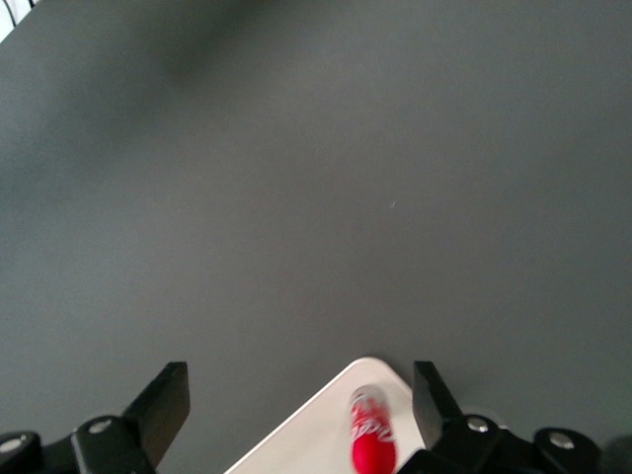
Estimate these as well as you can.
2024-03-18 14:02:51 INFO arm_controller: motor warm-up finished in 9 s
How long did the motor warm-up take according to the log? The motor warm-up took 9 s.
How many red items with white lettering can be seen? Just one
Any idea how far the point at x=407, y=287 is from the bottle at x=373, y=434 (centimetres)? 17.7 centimetres.
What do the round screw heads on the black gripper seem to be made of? They seem to be made of shiny metal.
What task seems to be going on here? A gripper seems to be picking up or placing a small drink container on a pale tray.
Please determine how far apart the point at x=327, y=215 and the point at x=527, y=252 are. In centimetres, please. 25.7 centimetres.
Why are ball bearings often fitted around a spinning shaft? They reduce friction so the shaft can turn smoothly with less wear.
